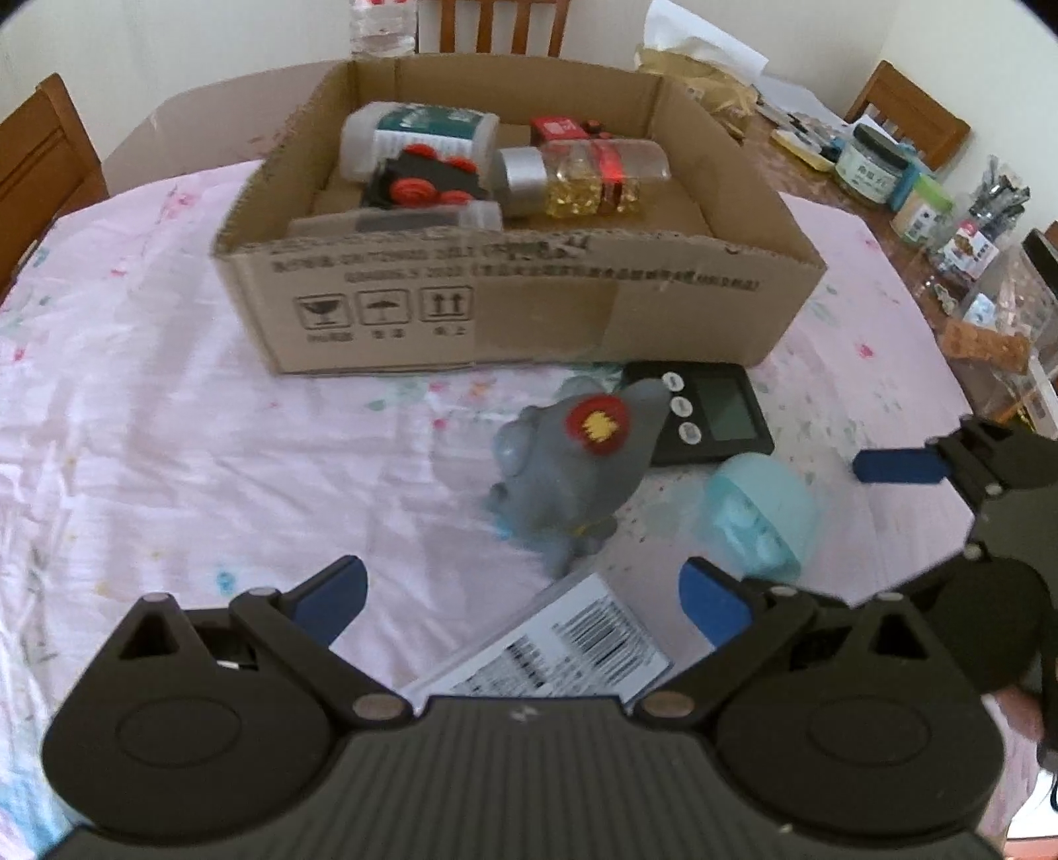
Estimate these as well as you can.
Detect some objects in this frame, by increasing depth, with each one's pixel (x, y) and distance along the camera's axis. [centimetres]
gray elephant toy: [567, 466], 13.0 cm
white barcode box: [582, 640], 15.3 cm
cardboard box: [715, 266], 17.4 cm
black red toy car: [418, 177], 19.3 cm
black digital timer: [716, 415], 21.7 cm
white plastic bottle: [377, 131], 21.9 cm
clear bottle: [569, 178], 22.3 cm
glass jar: [870, 167], 35.7 cm
brown paper bag: [732, 102], 37.5 cm

